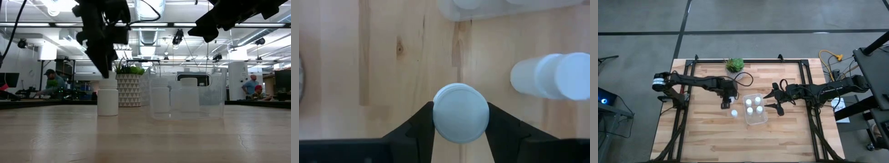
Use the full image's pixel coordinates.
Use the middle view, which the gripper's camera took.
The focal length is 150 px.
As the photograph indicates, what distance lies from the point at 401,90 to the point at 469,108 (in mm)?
108

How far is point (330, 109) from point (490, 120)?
0.613ft

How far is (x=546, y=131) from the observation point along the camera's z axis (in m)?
0.18

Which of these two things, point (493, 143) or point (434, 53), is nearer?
point (493, 143)

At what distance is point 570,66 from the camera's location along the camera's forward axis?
10.7cm

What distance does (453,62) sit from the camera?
17.6cm

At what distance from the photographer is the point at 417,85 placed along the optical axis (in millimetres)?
176

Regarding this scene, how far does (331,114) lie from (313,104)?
0.96 inches

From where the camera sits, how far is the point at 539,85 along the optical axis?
0.415 ft

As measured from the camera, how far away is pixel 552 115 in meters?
0.18

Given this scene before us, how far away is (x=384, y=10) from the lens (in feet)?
0.57

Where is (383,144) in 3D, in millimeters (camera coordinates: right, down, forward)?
(-15, 15, 36)

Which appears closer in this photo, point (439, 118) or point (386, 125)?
point (439, 118)

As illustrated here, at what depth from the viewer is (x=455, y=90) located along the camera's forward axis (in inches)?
3.66

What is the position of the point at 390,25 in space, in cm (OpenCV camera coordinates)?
(-6.6, -6.9, 17.4)
